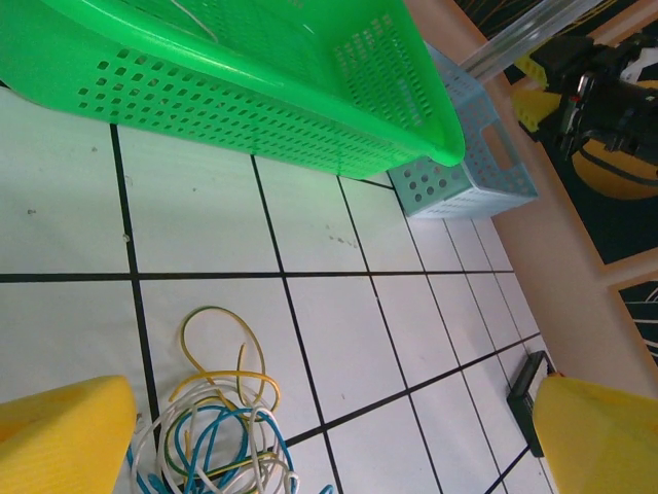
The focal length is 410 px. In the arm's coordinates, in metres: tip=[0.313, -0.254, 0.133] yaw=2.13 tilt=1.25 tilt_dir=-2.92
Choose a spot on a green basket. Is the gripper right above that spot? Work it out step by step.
Green basket: at (336, 103)
Spot straight below the gripper: (115, 461)
Offset right in the image: about 0.023 m
Offset up in the image: about 0.159 m
Image right, in the arm's axes = (cos(yaw), sin(yaw)) = (cos(2.13), sin(2.13)) = (-0.531, 0.848)
Image up, in the arm's axes = (-sin(yaw), cos(yaw)) = (-0.848, -0.531)
Move = offset right * image right + offset up * image up = 0.023 * (-0.531, 0.848) + 0.159 * (-0.848, -0.531) = (-0.147, -0.065) m
Target = tip + move = (0.313, -0.254) + (-0.147, -0.065) = (0.166, -0.319) m
Length of the move = sqrt((-0.147)^2 + (-0.065)^2) = 0.161 m
Lined up (within 0.02 m)? 0.161 >= 0.02, so no
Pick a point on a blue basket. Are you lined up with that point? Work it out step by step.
Blue basket: at (474, 189)
Spot straight below the gripper: (115, 461)
Offset right in the image: about 0.235 m
Offset up in the image: about 0.259 m
Image right, in the arm's axes = (cos(yaw), sin(yaw)) = (cos(2.13), sin(2.13)) = (-0.531, 0.848)
Image up, in the arm's axes = (-sin(yaw), cos(yaw)) = (-0.848, -0.531)
Move = offset right * image right + offset up * image up = 0.235 * (-0.531, 0.848) + 0.259 * (-0.848, -0.531) = (-0.344, 0.062) m
Target = tip + move = (0.313, -0.254) + (-0.344, 0.062) = (-0.031, -0.192) m
Length of the move = sqrt((-0.344)^2 + 0.062^2) = 0.350 m
Lined up (within 0.02 m)? 0.350 >= 0.02, so no
